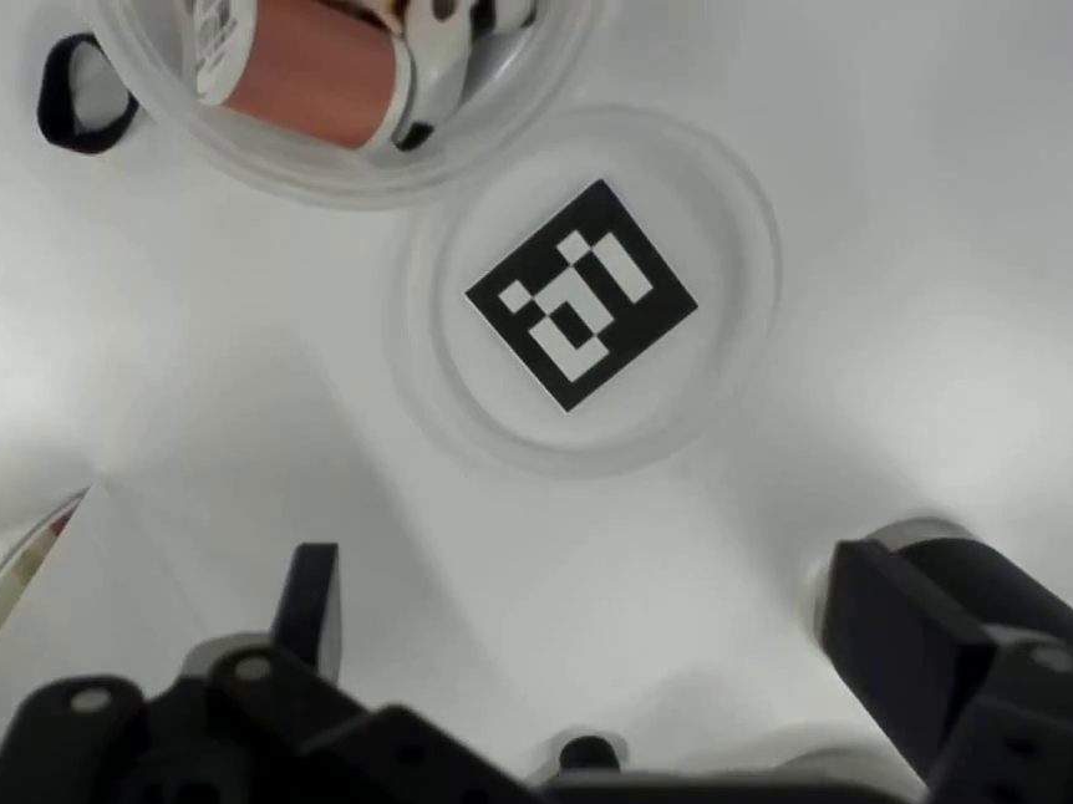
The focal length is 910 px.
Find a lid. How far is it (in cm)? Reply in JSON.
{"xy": [578, 325], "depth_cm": 30.3}
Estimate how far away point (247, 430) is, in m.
0.312
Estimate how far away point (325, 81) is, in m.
0.198
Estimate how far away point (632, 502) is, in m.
0.330
